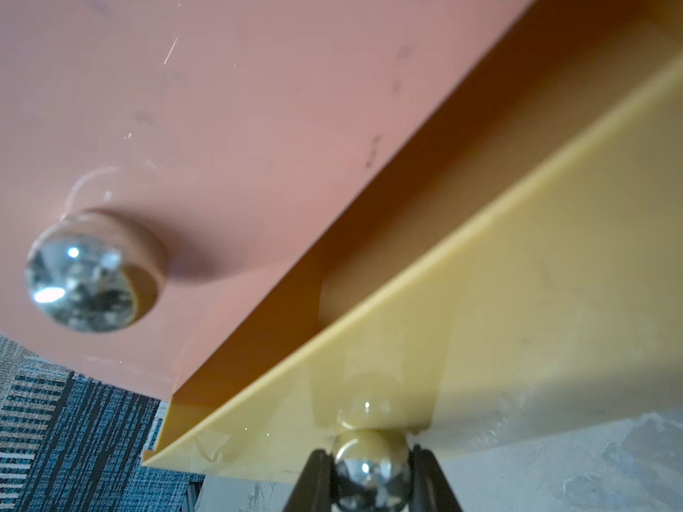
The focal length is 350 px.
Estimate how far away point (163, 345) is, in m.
0.116
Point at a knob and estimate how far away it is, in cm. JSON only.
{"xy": [96, 260], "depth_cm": 7.0}
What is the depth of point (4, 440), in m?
0.530
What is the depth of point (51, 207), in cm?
7.6
